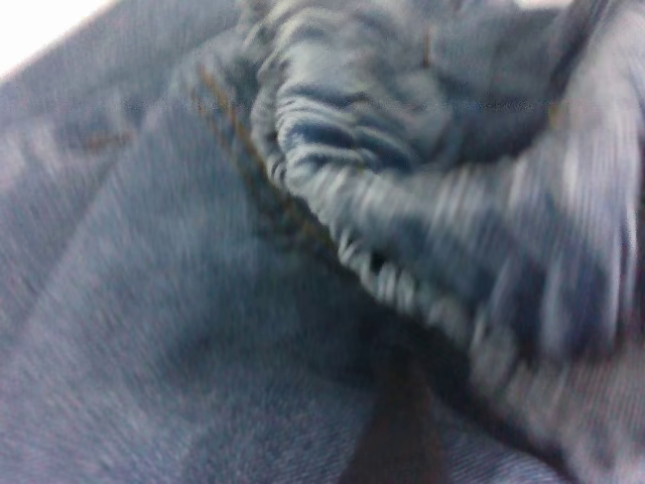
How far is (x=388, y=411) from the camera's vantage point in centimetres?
9.9

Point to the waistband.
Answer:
(443, 291)

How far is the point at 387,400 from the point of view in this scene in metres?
0.102

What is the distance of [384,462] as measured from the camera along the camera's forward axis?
8.6 cm

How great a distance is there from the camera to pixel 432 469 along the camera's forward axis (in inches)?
3.32

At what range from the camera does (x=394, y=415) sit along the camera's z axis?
0.320ft
